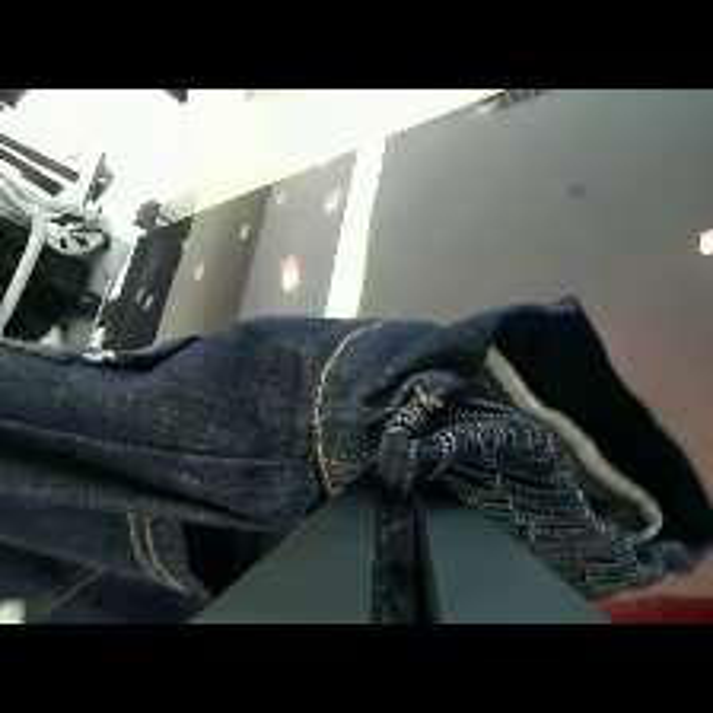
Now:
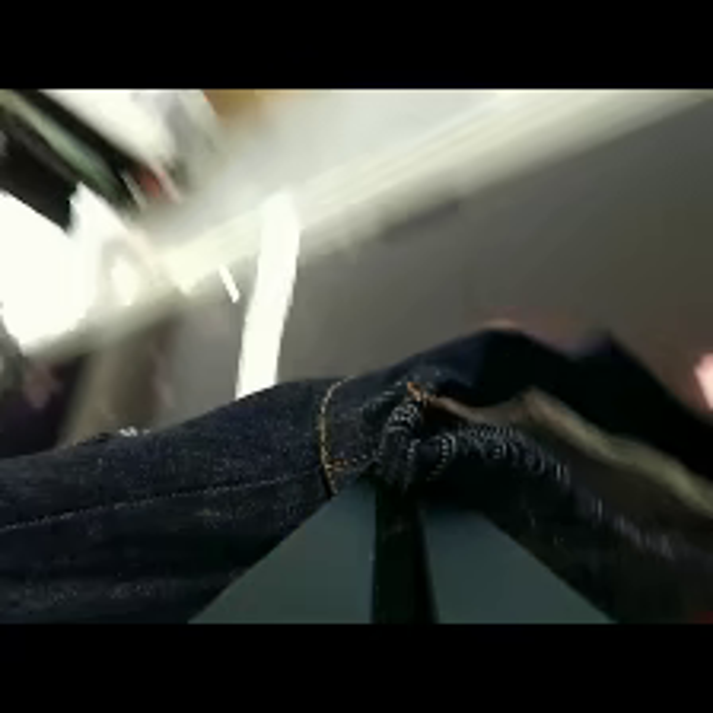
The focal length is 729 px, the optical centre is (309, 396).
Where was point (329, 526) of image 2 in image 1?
on the gripper
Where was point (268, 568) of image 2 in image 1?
on the gripper
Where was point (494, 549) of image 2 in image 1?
on the gripper
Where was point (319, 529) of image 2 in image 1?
on the gripper
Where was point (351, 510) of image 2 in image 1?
on the gripper
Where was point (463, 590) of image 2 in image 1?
on the gripper
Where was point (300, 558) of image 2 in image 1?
on the gripper
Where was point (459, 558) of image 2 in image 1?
on the gripper
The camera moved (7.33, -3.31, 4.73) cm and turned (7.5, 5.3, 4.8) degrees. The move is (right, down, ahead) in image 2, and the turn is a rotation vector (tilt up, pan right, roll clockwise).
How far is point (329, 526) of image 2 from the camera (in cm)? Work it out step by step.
In image 1: it moves with the camera, so can't triangulate
Estimated depth ≈ 12.3 cm
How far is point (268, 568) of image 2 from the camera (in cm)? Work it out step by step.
In image 1: it moves with the camera, so can't triangulate
Estimated depth ≈ 10.6 cm
